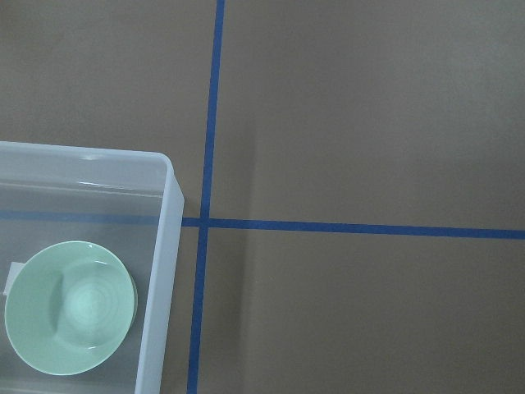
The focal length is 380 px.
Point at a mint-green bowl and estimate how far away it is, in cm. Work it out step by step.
Location: (71, 301)
Edge pixels: (20, 273), (120, 343)
Apparent size = √((120 − 20)² + (343 − 273)²) = 122 px
Real size ≈ 11.5 cm
Distance from the camera = focal length × real size / apparent size = 380 × 11.5 / 122 = 35.8 cm
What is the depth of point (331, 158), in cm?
42.8
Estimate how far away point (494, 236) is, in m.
0.41
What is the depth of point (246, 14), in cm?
46.9
